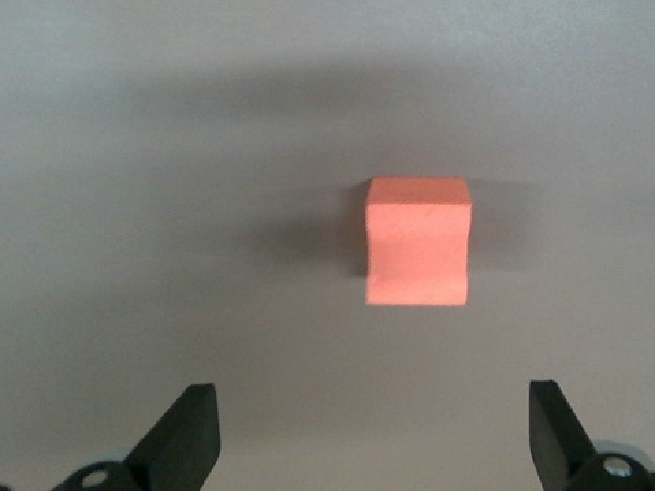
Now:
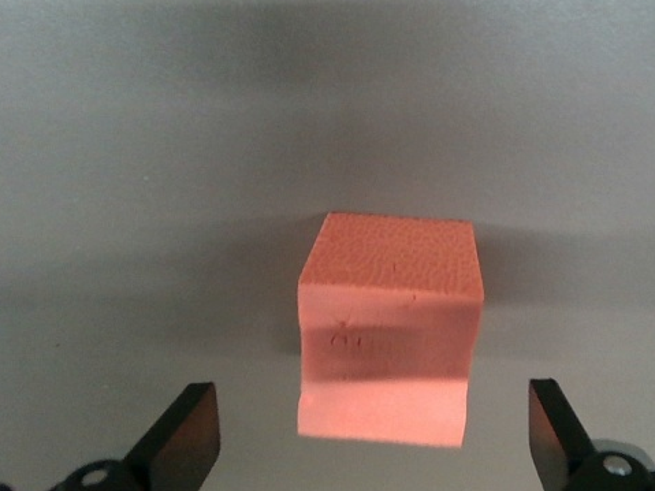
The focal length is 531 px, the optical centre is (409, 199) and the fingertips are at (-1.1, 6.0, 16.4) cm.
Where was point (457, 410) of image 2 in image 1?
[460, 283]
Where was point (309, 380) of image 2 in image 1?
[375, 264]
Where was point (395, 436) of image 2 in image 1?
[425, 300]
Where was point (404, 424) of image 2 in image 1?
[429, 291]
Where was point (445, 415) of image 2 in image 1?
[453, 286]
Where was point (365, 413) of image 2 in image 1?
[406, 290]
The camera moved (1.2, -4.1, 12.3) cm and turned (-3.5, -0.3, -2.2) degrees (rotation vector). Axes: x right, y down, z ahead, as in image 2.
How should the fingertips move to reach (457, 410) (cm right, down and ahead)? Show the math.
Same point in image 1: (460, 283)
Lens distortion: small
Without the rotation = (460, 283) rotated by (3.5, 0.3, 2.2) degrees = (460, 252)
Shift in y = 252 - 410 = -158 px
Pixels from centre = 252 - 199 = 53 px
Depth = (focal length × move down - pixels from centre × move ahead) / shift = (531 × (-4.1) - 53 × 12.3) / (-158) = (-2177.1 - 651.9) / (-158) = -2829 / (-158) = 17.9 cm
Right of the camera = (x - centre x) × depth / focal length = (457 - 409) × 17.9 / 531 = 1.6 cm
Down from the camera = (y - centre y) × depth / focal length = (410 - 199) × 17.9 / 531 = 7.1 cm
Offset = (right, down, depth) - fingertips = (1.6, 7.1, 17.9) - (-1.1, 6.0, 16.4) = (2.7, 1.1, 1.5) cm
If I closed now, would that point be between the fingertips? maybe
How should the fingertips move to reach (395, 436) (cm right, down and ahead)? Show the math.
Same point in image 1: (425, 300)
Lens distortion: small
Without the rotation = (425, 300) rotated by (3.5, 0.3, 2.2) degrees = (424, 267)
Shift in y = 267 - 436 = -169 px
Pixels from centre = 267 - 199 = 68 px
Depth = (focal length × move down - pixels from centre × move ahead) / shift = (531 × (-4.1) - 68 × 12.3) / (-169) = (-2177.1 - 836.4) / (-169) = -3013.5 / (-169) = 17.8 cm
Right of the camera = (x - centre x) × depth / focal length = (395 - 409) × 17.8 / 531 = -0.5 cm
Down from the camera = (y - centre y) × depth / focal length = (436 - 199) × 17.8 / 531 = 7.9 cm
Offset = (right, down, depth) - fingertips = (-0.5, 7.9, 17.8) - (-1.1, 6.0, 16.4) = (0.6, 1.9, 1.4) cm
If I closed now, would that point be between the fingertips? no
